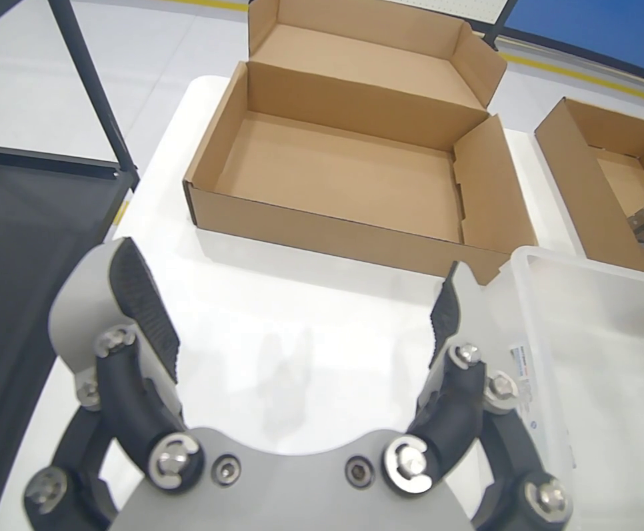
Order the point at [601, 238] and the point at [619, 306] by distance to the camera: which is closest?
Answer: The point at [619, 306].
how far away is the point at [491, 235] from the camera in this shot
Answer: 0.345 m.
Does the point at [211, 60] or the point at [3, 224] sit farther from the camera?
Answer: The point at [211, 60].
